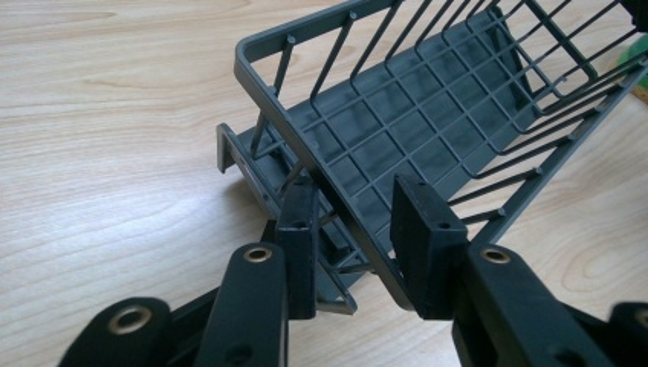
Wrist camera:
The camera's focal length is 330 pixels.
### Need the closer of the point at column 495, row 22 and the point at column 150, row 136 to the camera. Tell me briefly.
The nearer one is the point at column 150, row 136.

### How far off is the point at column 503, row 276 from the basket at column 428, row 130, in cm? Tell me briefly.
15.2 centimeters

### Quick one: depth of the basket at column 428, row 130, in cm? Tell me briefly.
It's about 20.4 centimeters away.

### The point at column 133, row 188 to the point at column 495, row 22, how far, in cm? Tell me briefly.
Approximately 26.9 centimeters.

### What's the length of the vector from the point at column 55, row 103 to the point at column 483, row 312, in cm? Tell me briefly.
My estimate is 24.3 centimeters.

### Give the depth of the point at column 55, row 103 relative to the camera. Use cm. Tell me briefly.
About 19.6 centimeters.

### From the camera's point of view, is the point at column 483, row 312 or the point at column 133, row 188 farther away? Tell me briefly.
The point at column 133, row 188.

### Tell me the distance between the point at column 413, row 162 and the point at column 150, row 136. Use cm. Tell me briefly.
About 15.7 centimeters.

